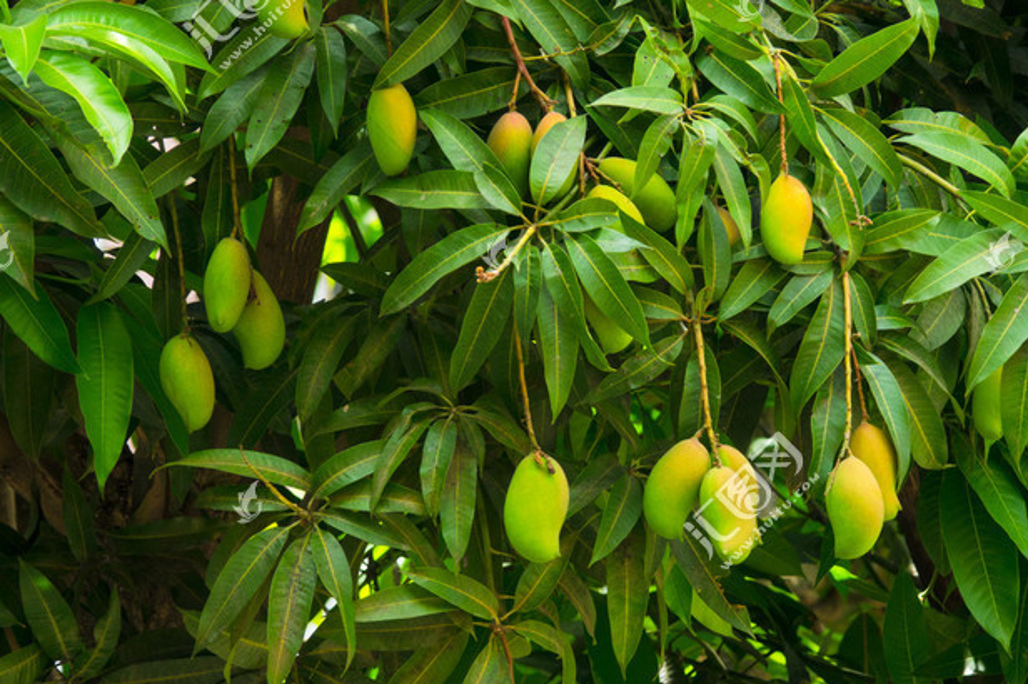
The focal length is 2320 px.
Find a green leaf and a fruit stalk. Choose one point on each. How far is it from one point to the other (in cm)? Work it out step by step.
Green leaf: at (105, 384), depth: about 195.5 cm
Fruit stalk: at (705, 392), depth: about 182.1 cm
Gap in the image plane: about 50.8 cm
Depth gap = 195.5 - 182.1 = 13.4 cm
Distance = sqrt(gap in the image plane^2 + depth gap^2) = sqrt(50.8^2 + 13.4^2) = 52.5 cm
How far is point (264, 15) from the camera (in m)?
1.842
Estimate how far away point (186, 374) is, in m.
1.948
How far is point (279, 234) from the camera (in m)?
2.580
